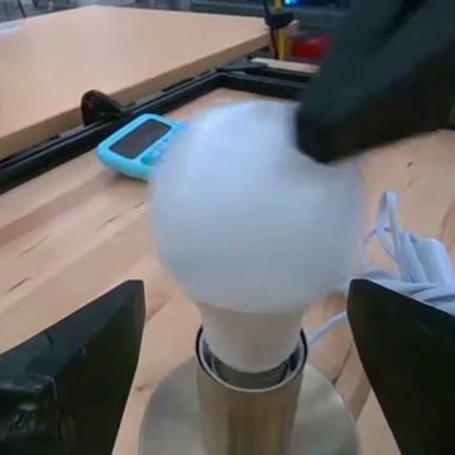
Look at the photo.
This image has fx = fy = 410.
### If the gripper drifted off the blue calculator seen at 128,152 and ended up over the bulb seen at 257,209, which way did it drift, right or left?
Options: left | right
right

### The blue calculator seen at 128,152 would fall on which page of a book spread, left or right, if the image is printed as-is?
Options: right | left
left

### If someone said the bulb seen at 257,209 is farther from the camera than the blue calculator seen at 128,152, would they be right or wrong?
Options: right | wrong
wrong

